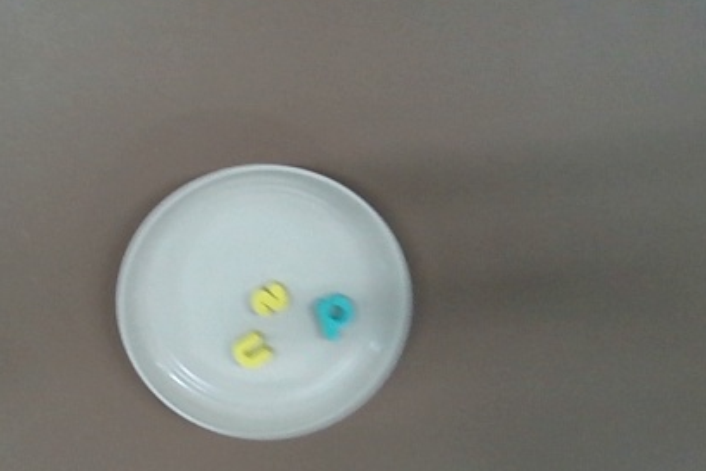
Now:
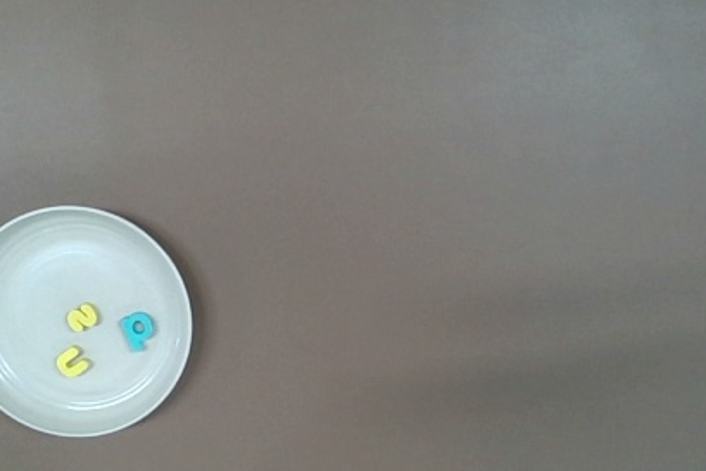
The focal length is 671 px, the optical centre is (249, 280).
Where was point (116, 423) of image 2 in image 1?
[298, 423]
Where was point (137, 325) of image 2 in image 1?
[334, 309]
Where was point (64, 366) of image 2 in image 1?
[241, 355]
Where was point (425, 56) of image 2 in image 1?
out of view
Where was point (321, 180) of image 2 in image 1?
[580, 140]
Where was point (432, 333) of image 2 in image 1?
[678, 328]
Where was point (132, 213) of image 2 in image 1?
[339, 172]
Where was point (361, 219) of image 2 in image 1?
[620, 191]
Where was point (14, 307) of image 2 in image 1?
[185, 284]
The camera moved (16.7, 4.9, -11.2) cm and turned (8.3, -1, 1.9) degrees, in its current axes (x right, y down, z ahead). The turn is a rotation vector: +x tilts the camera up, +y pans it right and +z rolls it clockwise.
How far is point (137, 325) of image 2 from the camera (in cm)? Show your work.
Match in image 1: (334, 309)
Lens distortion: small
Corrected for the turn = (334, 309) rotated by (-8.3, 1, -1.9) degrees = (350, 405)
Disparity in x = 350 - 137 = 213 px
Pixels from centre = 350 - 249 = 101 px
Depth = (focal length × move right - pixels from centre × move ahead) / disparity = (671 × 16.7 - 101 × (-11.2)) / 213 = (11205.7 - (-1131.2)) / 213 = 12336.9 / 213 = 57.9 cm
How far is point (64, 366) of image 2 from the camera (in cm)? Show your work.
Match in image 1: (241, 355)
Lens distortion: small
Corrected for the turn = (241, 355) rotated by (-8.3, 1, -1.9) degrees = (257, 456)
Disparity in x = 257 - 64 = 193 px
Pixels from centre = 257 - 249 = 8 px
Depth = (focal length × move right - pixels from centre × move ahead) / disparity = (671 × 16.7 - 8 × (-11.2)) / 193 = (11205.7 - (-89.6)) / 193 = 11295.3 / 193 = 58.5 cm
